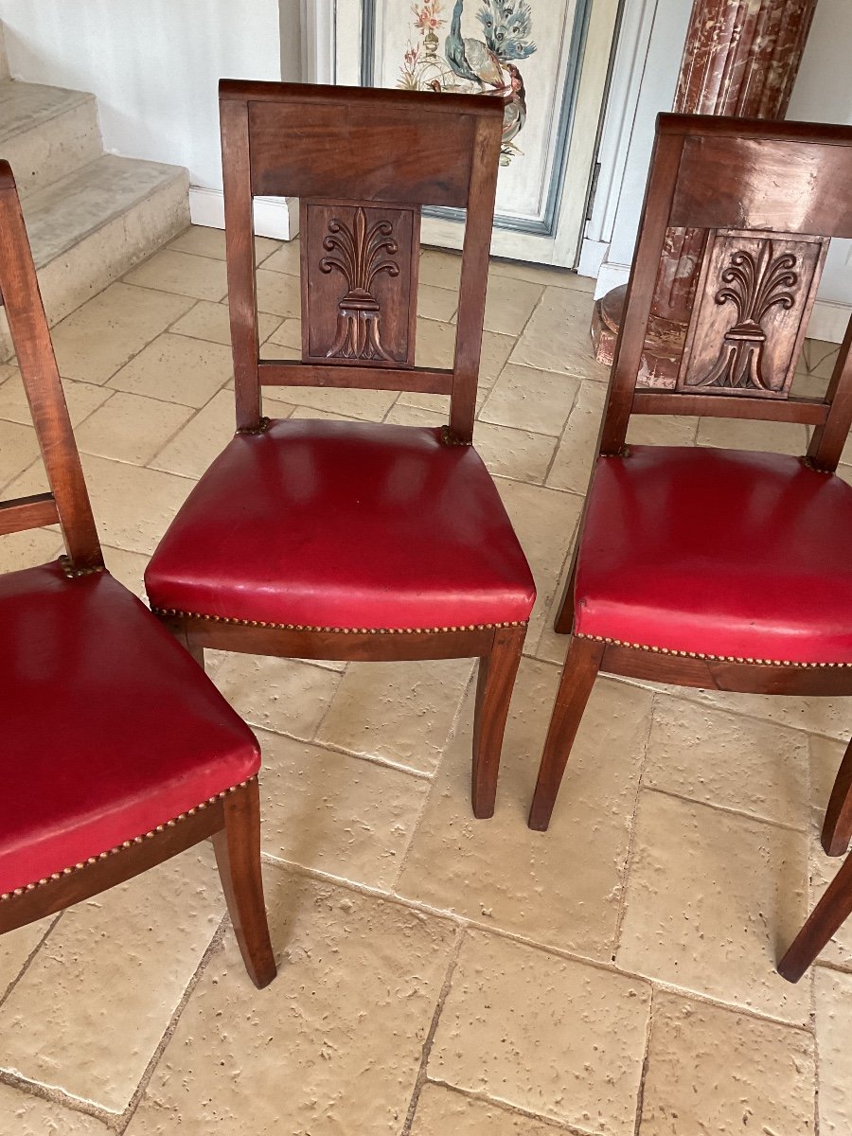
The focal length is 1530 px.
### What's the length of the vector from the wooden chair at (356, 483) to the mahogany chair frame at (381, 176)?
0.38 m or so.

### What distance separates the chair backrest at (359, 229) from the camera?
I'd say 1.92 m.

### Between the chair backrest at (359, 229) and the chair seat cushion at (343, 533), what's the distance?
It comes to 0.39 m.

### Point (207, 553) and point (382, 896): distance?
approx 0.51 m

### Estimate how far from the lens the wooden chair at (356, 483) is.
I'd say 1.91 m.

